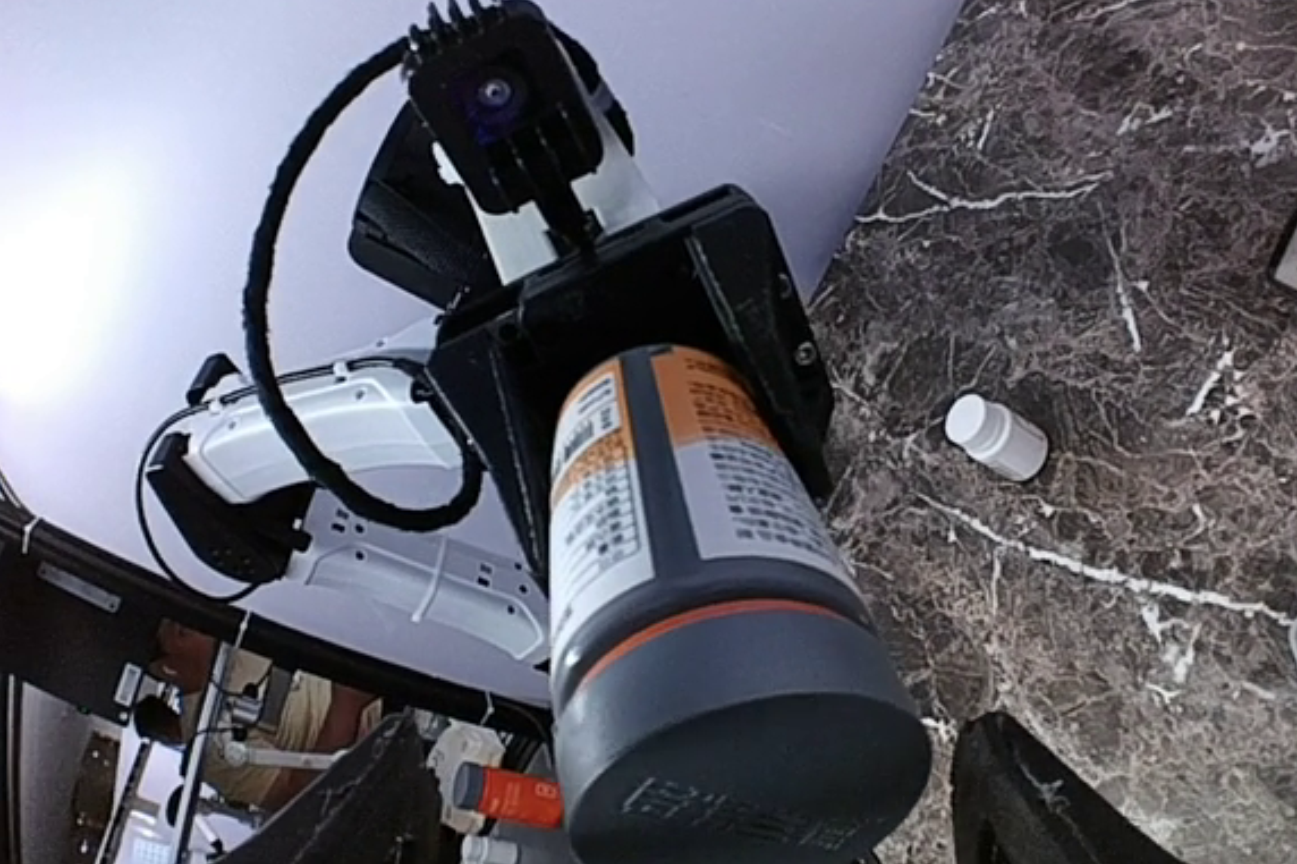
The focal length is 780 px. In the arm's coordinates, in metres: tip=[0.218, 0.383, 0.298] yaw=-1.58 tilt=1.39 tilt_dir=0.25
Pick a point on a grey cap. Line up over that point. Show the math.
Grey cap: at (740, 751)
Where the gripper would land: (696, 761)
Offset right in the picture ≈ 0.012 m
Offset up in the picture ≈ -0.003 m
Picture right, in the arm's axes = (cos(yaw), sin(yaw)) = (cos(-1.58), sin(-1.58)) = (-0.009, -1.000)
Picture up, in the arm's axes = (-sin(yaw), cos(yaw)) = (1.000, -0.009)
Move = offset right × picture right + offset up × picture up = 0.012 × (-0.009, -1.000) + (-0.003) × (1.000, -0.009) = (-0.003, -0.012) m
New position = tip + move = (0.218, 0.383) + (-0.003, -0.012) = (0.215, 0.371) m
Length of the move = √((-0.003)² + (-0.012)²) = 0.012 m
Lined up to begin with (within 0.02 m)? 0.012 < 0.02, so yes
